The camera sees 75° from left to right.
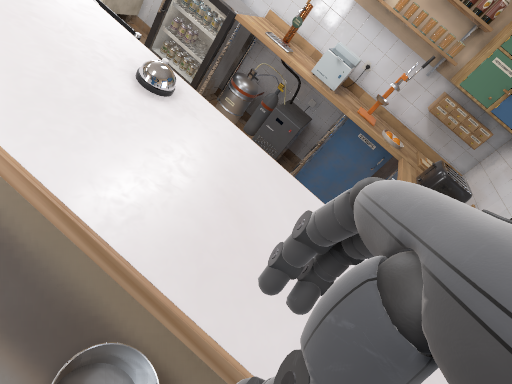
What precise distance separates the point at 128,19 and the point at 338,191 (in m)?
2.763

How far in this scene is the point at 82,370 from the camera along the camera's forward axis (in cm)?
53.4

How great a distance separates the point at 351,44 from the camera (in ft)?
9.282

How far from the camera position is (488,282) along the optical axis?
60 millimetres

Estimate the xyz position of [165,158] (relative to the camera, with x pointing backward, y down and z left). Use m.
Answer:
(-0.572, -0.057, 0.155)

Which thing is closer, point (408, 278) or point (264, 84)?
point (408, 278)

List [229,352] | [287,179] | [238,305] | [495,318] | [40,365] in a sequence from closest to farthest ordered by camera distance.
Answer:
[495,318] < [229,352] < [238,305] < [40,365] < [287,179]

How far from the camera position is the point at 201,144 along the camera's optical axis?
2.174 ft

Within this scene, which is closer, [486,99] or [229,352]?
[229,352]

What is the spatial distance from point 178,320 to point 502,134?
3.131 metres

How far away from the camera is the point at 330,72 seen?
2.508 metres

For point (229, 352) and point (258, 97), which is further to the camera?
point (258, 97)

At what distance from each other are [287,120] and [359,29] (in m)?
0.961

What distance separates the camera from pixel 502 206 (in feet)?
6.914

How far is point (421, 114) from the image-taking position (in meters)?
2.835

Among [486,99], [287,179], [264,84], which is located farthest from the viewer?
[264,84]

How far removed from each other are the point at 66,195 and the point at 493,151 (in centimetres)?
320.9

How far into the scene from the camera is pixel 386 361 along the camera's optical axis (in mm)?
77

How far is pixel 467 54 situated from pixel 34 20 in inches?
114.41

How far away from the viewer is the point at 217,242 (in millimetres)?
510

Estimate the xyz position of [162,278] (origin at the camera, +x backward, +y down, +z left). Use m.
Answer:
(-0.416, 0.108, 0.116)

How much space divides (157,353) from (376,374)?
63.5 cm

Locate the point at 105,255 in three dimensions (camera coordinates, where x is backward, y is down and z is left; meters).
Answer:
(-0.405, 0.077, 0.183)
